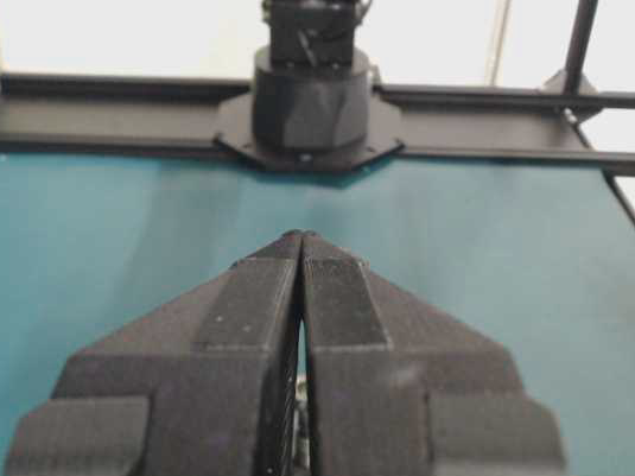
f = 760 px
Along the optical axis, what's the offset from the point at column 118, row 256 to the point at column 516, row 140 (centimetres)? Digits only.
Answer: 20
So how far is the point at column 591, row 208 from the point at column 521, row 310 (centimetres)? Digits only.
Answer: 18
From where the camera is, is the point at column 211, row 178 the more distant one compared to the point at column 521, row 310?
Answer: Yep.
Which has the larger distance to the camera, the point at column 191, row 29 or the point at column 591, row 208?
Answer: point at column 191, row 29
Estimate the distance from the camera to the point at column 287, row 182. Answer in centimetres. Digits only.
Answer: 70
Length of the straight line joining the point at column 211, row 178 and the point at column 118, row 256 (centimetres)? Digits only.
Answer: 15
What is the distance between the point at column 516, row 140 and the point at column 191, row 29, measured point to point (centimetres)? Digits only.
Answer: 91
